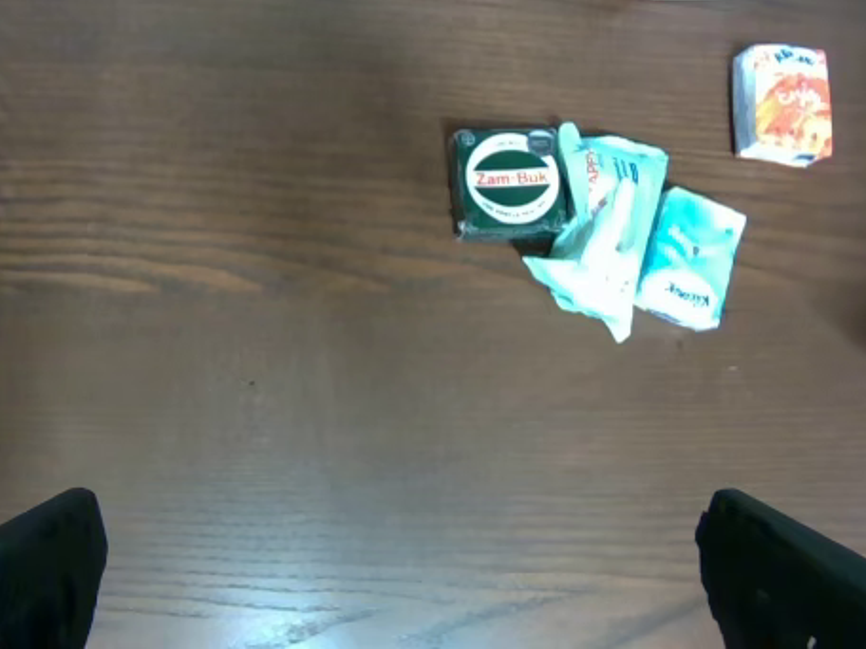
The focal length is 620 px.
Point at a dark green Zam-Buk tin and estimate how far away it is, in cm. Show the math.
Pixel: (511, 202)
Opposite edges: (510, 129), (510, 240)
Span in the image = 240 - 129 = 111 px
Real span: about 6.7 cm
Distance = focal length * real span / span in the image = 620 * 6.7 / 111 = 37.4 cm
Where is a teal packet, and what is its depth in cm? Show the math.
Pixel: (697, 238)
Opposite edges: (675, 321), (706, 199)
Span in the image = sqrt((706 - 675)^2 + (321 - 199)^2) = 126 px
Real span: about 7.7 cm
Distance = focal length * real span / span in the image = 620 * 7.7 / 126 = 37.9 cm
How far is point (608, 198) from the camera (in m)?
0.35
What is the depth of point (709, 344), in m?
0.39
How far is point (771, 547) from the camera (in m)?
0.08
